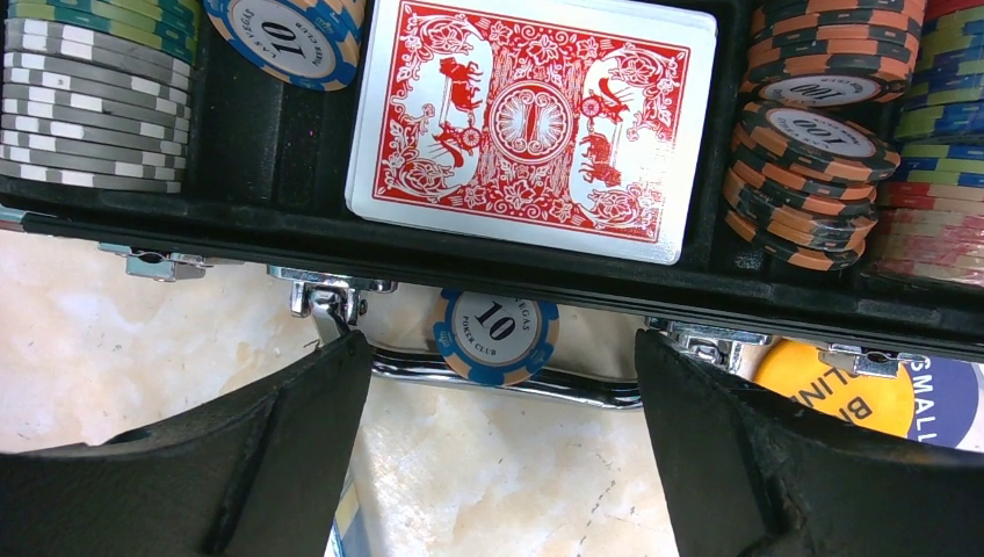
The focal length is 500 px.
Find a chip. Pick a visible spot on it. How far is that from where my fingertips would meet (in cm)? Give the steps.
Where the fingertips would meet: pixel (500, 344), depth ≈ 14.9 cm
Chip: pixel (497, 331), depth ≈ 15.7 cm
Forward = object depth − fingertip depth = 15.7 − 14.9 = 0.8 cm
Right of the fingertips ≈ -0.1 cm
Down from the fingertips ≈ -0.3 cm
Distance = √(forward² + right² + down²) = √(0.8² + (-0.1)² + (-0.3)²) = 0.9 cm
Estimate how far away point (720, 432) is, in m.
0.09
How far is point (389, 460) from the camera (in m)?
0.17
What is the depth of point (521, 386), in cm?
16.2
